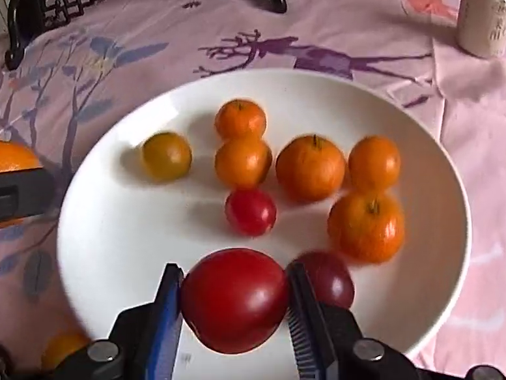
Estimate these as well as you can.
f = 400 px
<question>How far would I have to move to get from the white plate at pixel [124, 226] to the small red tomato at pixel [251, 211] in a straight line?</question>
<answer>Roughly 9.0cm in a straight line.</answer>
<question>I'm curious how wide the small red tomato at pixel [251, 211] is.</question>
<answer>3.1cm or so.</answer>
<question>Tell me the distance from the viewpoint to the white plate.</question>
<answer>Maybe 26.3cm.</answer>
